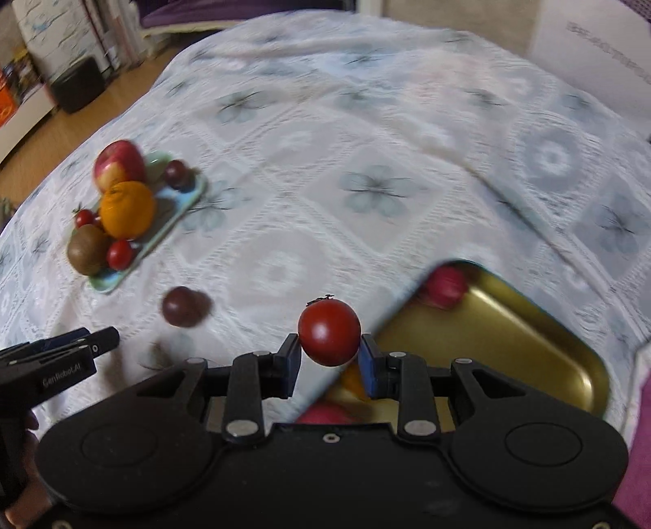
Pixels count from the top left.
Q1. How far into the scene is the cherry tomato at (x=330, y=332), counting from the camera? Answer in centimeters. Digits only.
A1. 13.1

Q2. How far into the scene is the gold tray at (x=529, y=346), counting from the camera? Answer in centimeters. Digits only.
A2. 22.6

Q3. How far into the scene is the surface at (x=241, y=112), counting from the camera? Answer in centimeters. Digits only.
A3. 38.5

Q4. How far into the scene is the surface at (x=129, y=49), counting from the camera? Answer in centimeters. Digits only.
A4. 147.9

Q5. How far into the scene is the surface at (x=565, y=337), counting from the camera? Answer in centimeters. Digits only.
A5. 19.9

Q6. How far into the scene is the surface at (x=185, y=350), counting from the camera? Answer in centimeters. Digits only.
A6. 24.3

